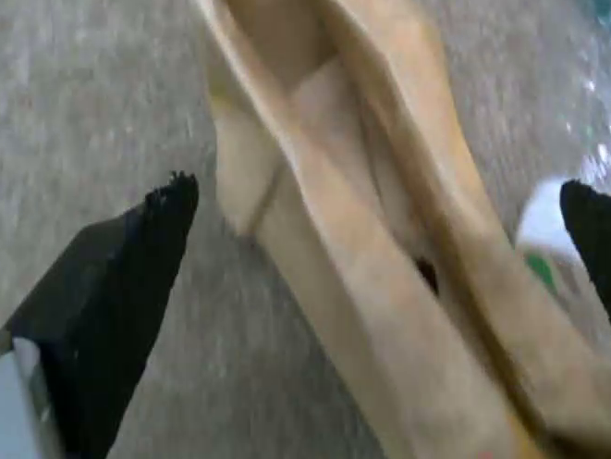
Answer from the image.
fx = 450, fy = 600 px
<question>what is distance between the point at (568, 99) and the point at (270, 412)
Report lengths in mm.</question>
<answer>approx. 134 millimetres</answer>
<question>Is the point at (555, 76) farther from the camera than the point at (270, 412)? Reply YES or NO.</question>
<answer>YES</answer>
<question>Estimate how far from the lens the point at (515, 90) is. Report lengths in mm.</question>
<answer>approx. 157 millimetres</answer>
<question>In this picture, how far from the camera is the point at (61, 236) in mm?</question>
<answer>approx. 137 millimetres</answer>
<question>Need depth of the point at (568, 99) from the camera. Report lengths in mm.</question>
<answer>approx. 158 millimetres</answer>
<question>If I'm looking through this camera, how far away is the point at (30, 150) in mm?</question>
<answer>approx. 139 millimetres</answer>
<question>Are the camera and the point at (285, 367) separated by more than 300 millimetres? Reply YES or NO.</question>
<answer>NO</answer>
